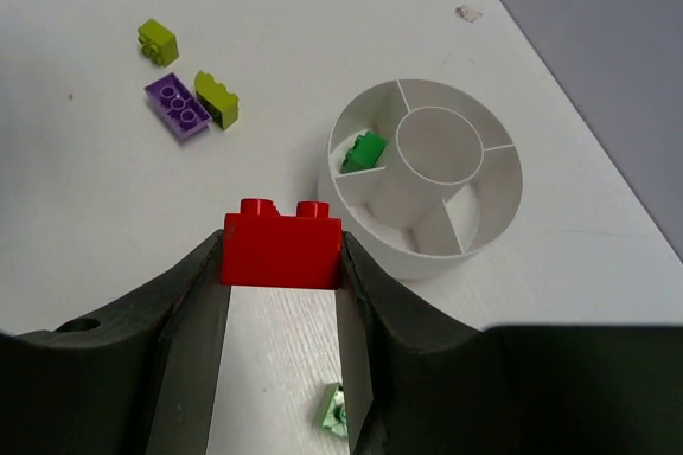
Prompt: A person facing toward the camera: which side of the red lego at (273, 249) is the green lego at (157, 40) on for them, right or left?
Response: Right

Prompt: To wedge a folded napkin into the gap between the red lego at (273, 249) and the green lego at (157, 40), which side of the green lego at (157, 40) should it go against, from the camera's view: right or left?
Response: Right

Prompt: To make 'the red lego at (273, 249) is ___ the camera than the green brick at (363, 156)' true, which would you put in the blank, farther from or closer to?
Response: Closer to

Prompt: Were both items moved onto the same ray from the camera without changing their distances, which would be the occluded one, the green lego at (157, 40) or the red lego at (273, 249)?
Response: The green lego

